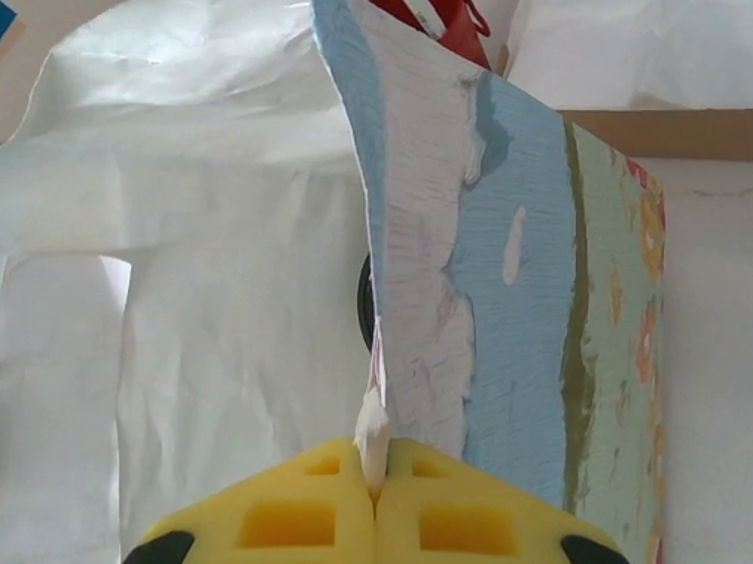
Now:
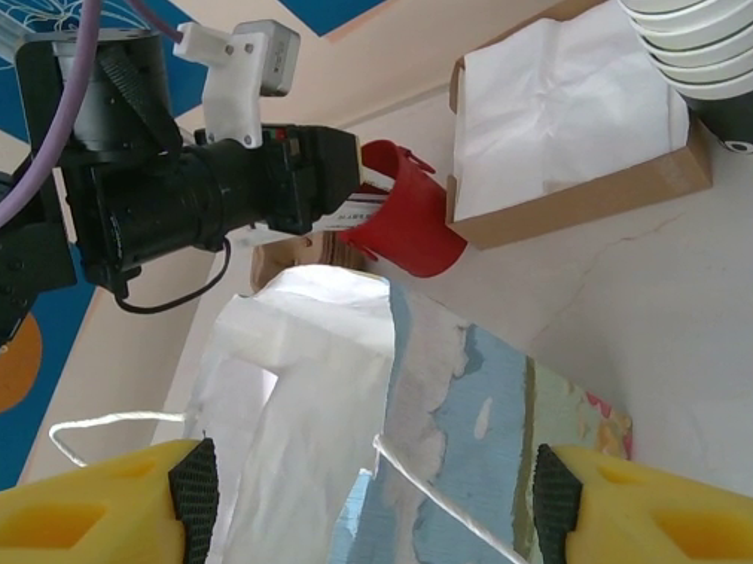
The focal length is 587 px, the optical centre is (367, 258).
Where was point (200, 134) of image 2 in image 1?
out of view
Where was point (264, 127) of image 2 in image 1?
out of view
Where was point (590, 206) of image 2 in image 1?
[673, 140]
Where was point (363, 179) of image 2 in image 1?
[418, 10]
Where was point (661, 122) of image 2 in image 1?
out of view
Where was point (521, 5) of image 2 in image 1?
out of view
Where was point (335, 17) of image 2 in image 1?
out of view
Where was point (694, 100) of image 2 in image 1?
out of view
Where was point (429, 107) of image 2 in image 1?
out of view
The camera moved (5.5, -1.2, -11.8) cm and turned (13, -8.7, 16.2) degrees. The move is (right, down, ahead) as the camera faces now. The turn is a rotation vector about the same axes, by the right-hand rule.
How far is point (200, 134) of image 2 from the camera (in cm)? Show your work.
In image 1: out of view, so can't triangulate
Depth by eye ≈ 40.1 cm
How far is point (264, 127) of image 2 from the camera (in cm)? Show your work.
In image 1: out of view, so can't triangulate
Depth by eye ≈ 38.0 cm
